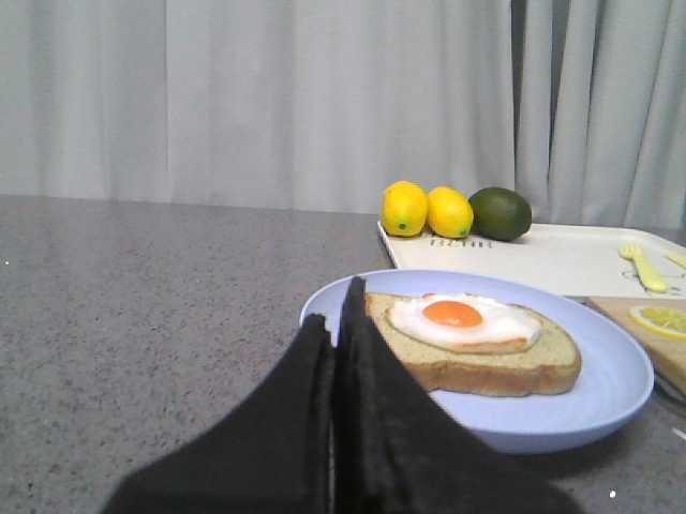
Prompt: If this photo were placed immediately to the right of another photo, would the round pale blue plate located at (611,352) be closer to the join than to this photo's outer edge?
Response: No.

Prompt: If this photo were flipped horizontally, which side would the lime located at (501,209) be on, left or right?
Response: Left.

